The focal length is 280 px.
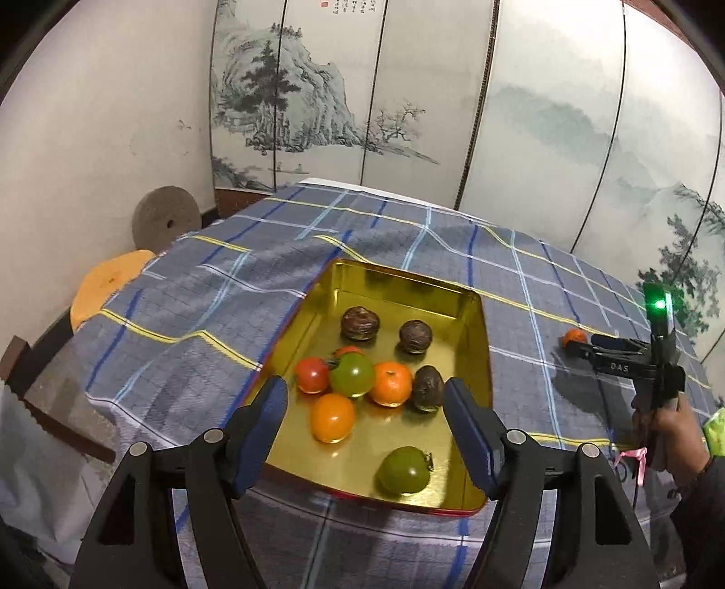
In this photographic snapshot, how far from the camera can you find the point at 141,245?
1.097m

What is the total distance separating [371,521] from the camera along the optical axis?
0.515 ft

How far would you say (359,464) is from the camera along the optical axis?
19.3 centimetres

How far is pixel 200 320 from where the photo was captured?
0.282 meters

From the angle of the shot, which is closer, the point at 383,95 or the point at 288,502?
the point at 288,502

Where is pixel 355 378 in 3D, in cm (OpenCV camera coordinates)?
(-0.6, 5.4, 20.4)

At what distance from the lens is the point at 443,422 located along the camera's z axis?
0.228 m

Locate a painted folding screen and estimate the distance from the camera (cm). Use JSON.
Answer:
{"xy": [408, 91], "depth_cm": 83.1}

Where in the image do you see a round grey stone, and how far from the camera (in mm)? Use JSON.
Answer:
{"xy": [167, 220], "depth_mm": 1207}

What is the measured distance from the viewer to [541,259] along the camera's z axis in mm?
515

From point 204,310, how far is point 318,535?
0.880 ft

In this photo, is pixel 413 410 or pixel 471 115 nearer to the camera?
pixel 413 410

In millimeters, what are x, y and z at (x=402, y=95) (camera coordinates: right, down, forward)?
(154, -825, 854)

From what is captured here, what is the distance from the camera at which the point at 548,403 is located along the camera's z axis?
246 millimetres

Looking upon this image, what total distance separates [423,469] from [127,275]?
0.813 meters

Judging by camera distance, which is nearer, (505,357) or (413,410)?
(413,410)

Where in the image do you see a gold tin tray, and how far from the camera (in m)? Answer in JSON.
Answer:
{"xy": [471, 317], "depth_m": 0.306}

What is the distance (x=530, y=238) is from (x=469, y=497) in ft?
2.058

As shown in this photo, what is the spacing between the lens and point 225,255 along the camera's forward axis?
382 mm

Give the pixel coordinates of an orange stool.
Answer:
[108, 282]

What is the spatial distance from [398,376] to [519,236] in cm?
53.3
